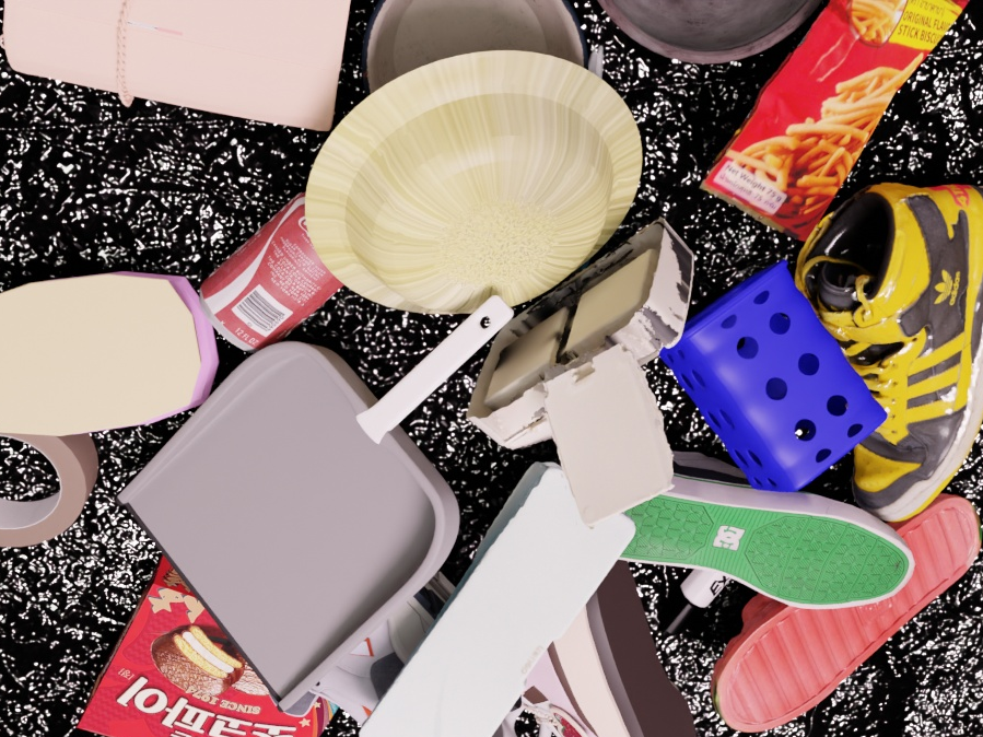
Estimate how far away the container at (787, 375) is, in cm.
61.6
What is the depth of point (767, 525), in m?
0.649
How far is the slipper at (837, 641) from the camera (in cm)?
76.0
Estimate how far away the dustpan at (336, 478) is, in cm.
56.6
